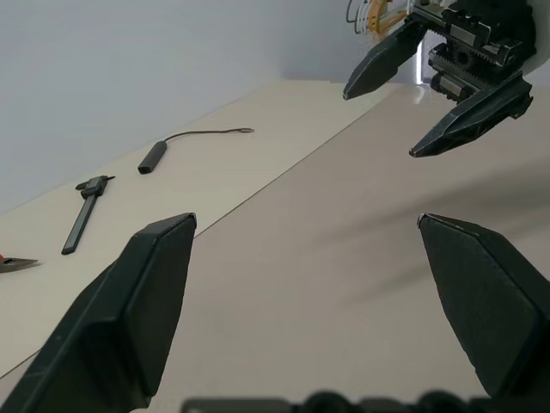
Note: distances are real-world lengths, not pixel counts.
The vector from the spot at pixel column 184, row 136 to the spot at pixel column 131, row 301 has a length of 78 cm.
The real-world distance between the spot at pixel column 293, row 325 and the spot at pixel column 30, row 354 is approximately 25 cm.
Seen from the camera, the spot at pixel column 30, row 354 lies at a depth of 31 cm.
Of the spot at pixel column 184, row 136 and the spot at pixel column 131, row 301, the one with the larger depth is the spot at pixel column 184, row 136.
From the camera's viewpoint, the closer of the spot at pixel column 506, row 388 and the spot at pixel column 491, row 46 is the spot at pixel column 506, row 388.
